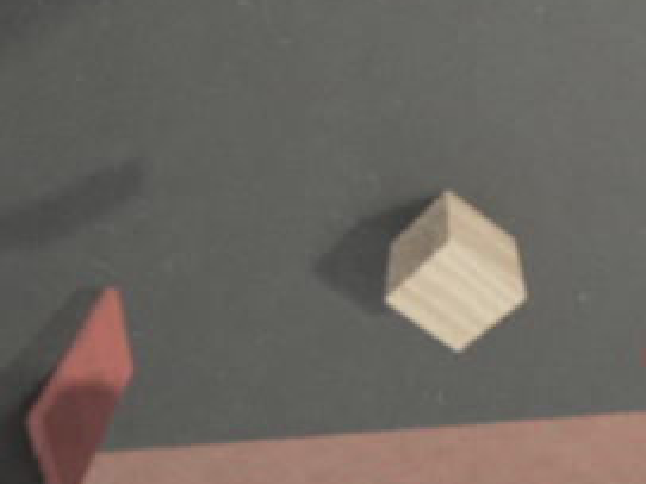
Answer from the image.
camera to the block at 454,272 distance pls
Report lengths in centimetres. ~28.8 centimetres
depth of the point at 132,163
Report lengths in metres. ~0.344 metres
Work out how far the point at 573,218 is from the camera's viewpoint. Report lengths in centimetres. ~31.4 centimetres
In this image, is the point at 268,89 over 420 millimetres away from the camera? No
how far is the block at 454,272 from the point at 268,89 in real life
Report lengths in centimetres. ~13.7 centimetres
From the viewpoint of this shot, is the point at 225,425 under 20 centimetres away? No
